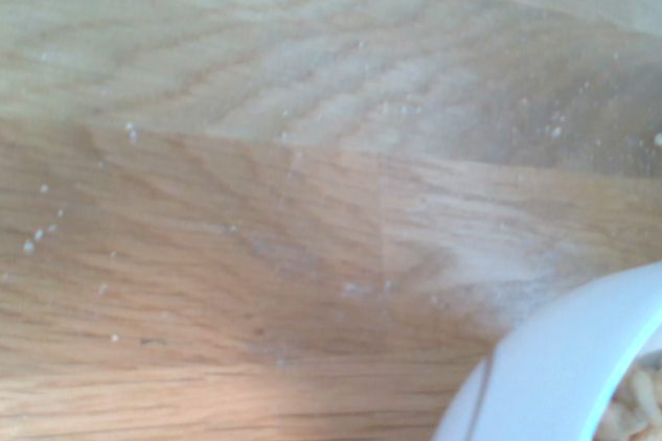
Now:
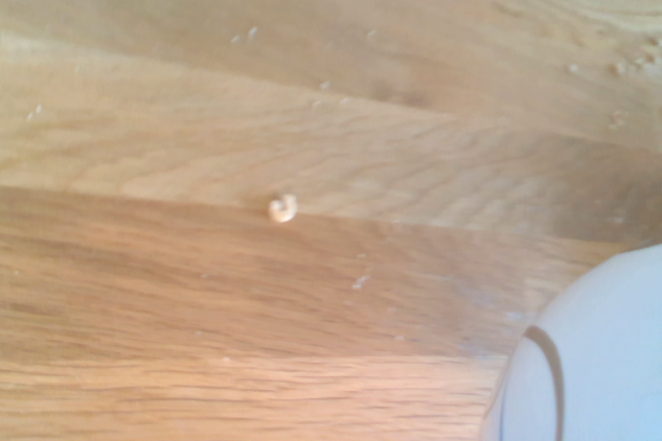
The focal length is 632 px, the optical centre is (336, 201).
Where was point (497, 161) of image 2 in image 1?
[350, 29]
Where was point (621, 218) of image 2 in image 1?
[561, 129]
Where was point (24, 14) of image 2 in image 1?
out of view
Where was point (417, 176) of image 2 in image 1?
[187, 46]
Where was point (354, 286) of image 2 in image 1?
[22, 247]
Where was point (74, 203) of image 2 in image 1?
out of view
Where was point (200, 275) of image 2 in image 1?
out of view
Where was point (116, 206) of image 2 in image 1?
out of view
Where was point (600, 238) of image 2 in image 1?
[523, 160]
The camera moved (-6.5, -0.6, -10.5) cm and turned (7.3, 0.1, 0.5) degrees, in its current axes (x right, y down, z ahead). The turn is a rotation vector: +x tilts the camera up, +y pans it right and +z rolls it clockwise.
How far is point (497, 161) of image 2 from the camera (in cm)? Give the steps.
Same point in image 1: (350, 29)
Lens distortion: small
Without the rotation = (350, 29) rotated by (-7.3, -0.1, -0.5) degrees = (347, 113)
Shift in x = 347 − 497 = -150 px
Pixels from centre = 347 − 336 = 11 px
Depth = (focal length × move right − pixels from centre × move ahead) ÷ shift = (632 × (-6.5) − 11 × (-10.5)) ÷ (-150) = (-4108 − (-115.5)) ÷ (-150) = -3992.5 ÷ (-150) = 26.6 cm
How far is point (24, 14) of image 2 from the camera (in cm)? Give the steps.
Same point in image 1: out of view, so can't triangulate
Depth ≈ 20.1 cm
